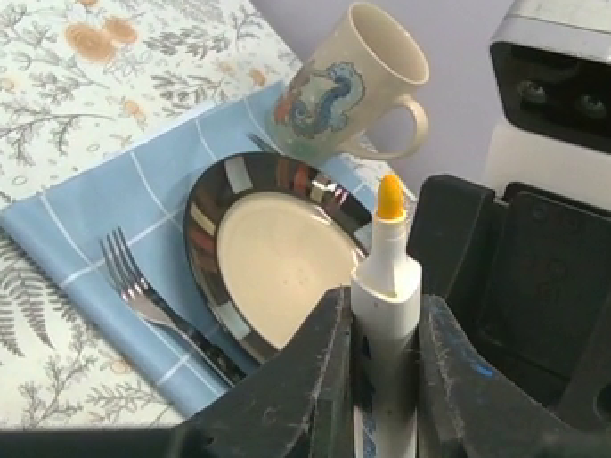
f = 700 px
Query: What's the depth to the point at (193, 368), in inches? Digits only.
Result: 18.2
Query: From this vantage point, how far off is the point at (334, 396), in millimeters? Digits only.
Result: 91
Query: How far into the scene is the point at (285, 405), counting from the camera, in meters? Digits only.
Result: 0.087
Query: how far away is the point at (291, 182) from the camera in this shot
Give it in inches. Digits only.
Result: 23.8
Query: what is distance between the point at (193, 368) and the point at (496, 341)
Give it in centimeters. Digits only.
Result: 29.6
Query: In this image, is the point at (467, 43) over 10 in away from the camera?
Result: Yes.
